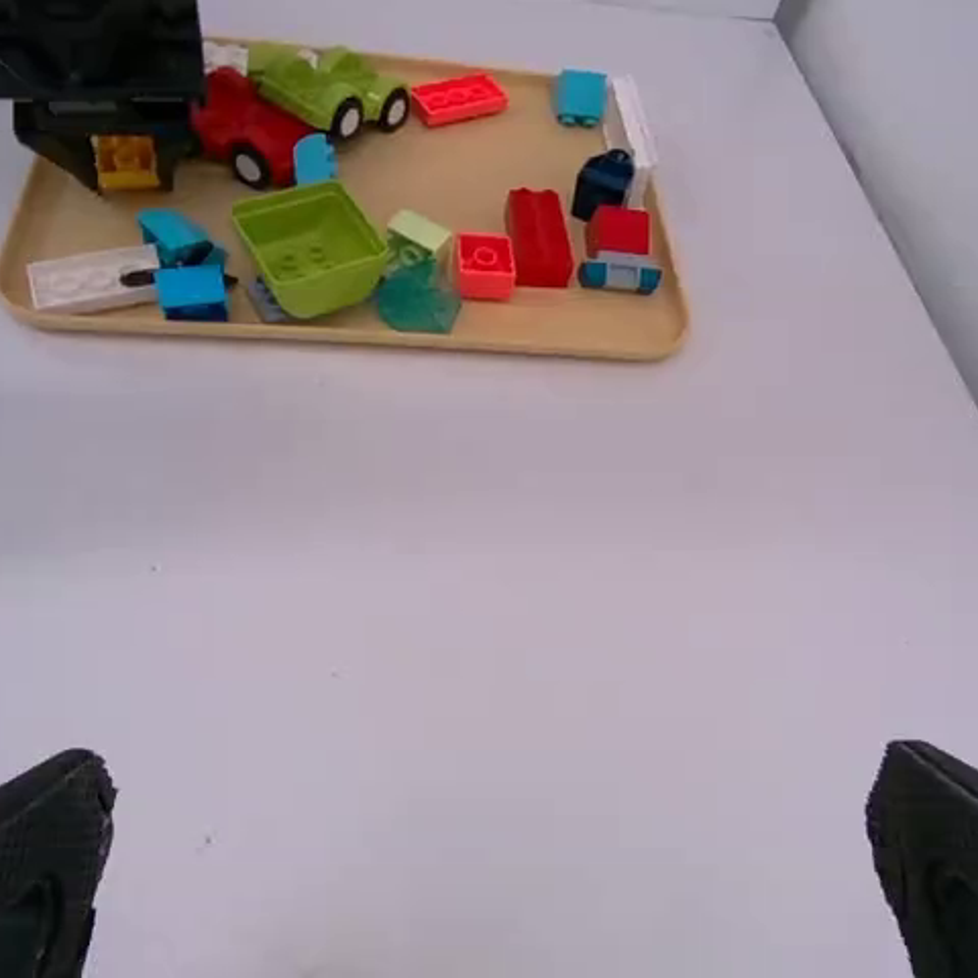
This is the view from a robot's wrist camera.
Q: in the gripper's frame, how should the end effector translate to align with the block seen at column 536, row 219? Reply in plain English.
2.4 cm to the right and 1.5 cm up in the tool frame.

